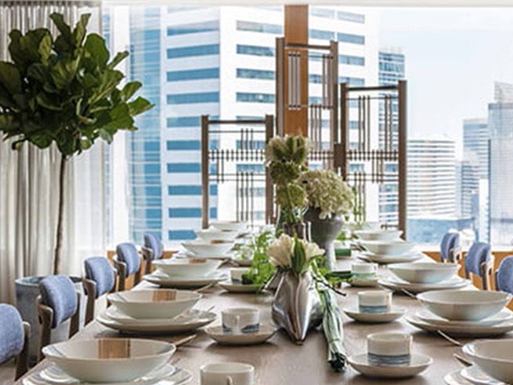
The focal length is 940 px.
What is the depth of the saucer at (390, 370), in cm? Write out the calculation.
Opposite edges: (347, 364), (431, 364)
Real span ≈ 18.0 cm
Span in pixels = 431 - 347 = 84 px
Distance = focal length × real span / span in pixels = 940 × 18.0 / 84 = 201.4 cm
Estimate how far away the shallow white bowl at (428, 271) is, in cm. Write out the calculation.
Opposite edges: (388, 268), (459, 268)
Real span ≈ 25.7 cm
Span in pixels = 459 - 388 = 71 px
Distance = focal length × real span / span in pixels = 940 × 25.7 / 71 = 340.3 cm
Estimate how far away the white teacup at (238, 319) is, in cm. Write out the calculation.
Opposite edges: (220, 320), (260, 320)
Real span ≈ 10.3 cm
Span in pixels = 260 - 220 = 40 px
Distance = focal length × real span / span in pixels = 940 × 10.3 / 40 = 242.1 cm
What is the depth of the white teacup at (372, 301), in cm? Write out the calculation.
Opposite edges: (357, 301), (391, 301)
Real span ≈ 10.1 cm
Span in pixels = 391 - 357 = 34 px
Distance = focal length × real span / span in pixels = 940 × 10.1 / 34 = 279.2 cm
